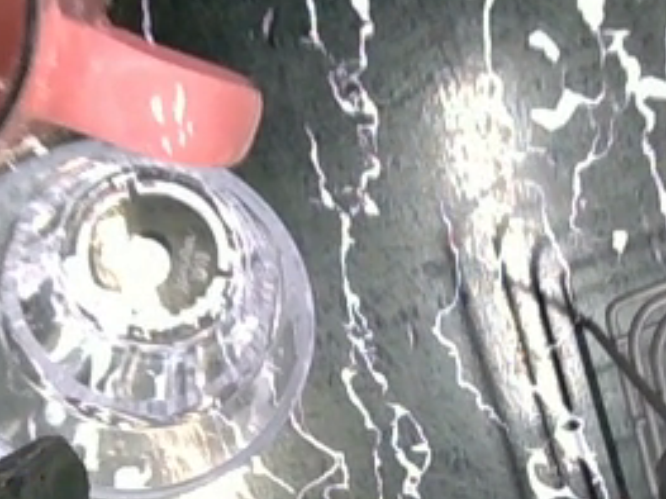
**Out of the surface at (x=274, y=105) and the surface at (x=18, y=191), which one is the farther away? Tell me briefly.**
The surface at (x=274, y=105) is more distant.

**Distance of the surface at (x=376, y=269) from the lens? Tell me briefly.**
Depth: 318 mm.

**Give me the depth of the surface at (x=353, y=262). Tell me briefly.**
Roughly 316 mm.

**Would the surface at (x=153, y=188) be more than 600 mm from the camera in this shot? Return a boolean.**
False

**What distance is there between the surface at (x=376, y=269) and the surface at (x=353, y=262)? Tell me briefly.**
It comes to 8 mm.

